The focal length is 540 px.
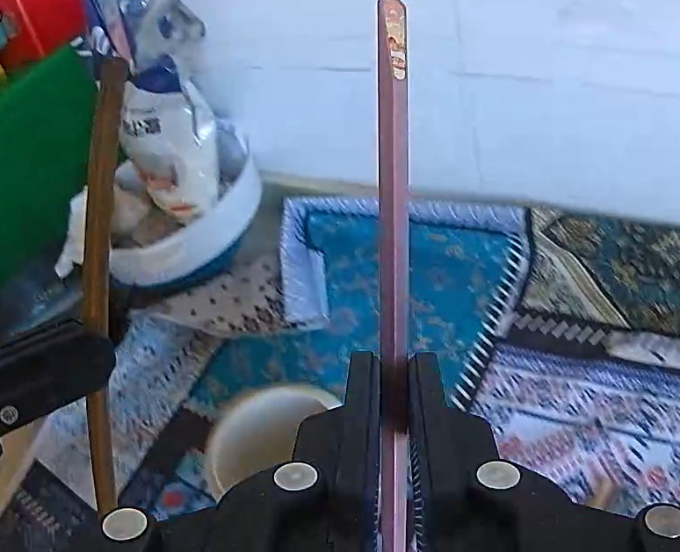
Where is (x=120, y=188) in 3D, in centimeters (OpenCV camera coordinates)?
(-23.5, -9.0, 54.0)

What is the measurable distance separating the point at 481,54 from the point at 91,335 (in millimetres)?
320

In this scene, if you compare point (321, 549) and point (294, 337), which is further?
point (294, 337)

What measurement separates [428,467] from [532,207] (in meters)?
0.37

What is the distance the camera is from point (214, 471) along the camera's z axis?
297mm

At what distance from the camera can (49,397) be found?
12.6 cm

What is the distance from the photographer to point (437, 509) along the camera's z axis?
0.239ft

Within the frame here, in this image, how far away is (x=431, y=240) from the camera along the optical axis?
0.49 m

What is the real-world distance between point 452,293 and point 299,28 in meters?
0.26

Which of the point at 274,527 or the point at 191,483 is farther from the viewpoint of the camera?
the point at 191,483

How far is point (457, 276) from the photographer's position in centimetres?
47.1

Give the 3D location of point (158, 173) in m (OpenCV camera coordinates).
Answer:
(-0.157, -0.086, 0.443)

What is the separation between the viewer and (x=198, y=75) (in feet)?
1.70

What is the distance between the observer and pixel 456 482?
0.08 metres

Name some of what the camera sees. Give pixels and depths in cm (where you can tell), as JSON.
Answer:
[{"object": "white cup", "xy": [258, 430], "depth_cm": 32.5}, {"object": "pink chopstick", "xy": [393, 184]}]

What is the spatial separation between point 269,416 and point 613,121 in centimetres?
30.3

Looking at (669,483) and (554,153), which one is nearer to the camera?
(669,483)

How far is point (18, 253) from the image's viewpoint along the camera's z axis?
512 mm
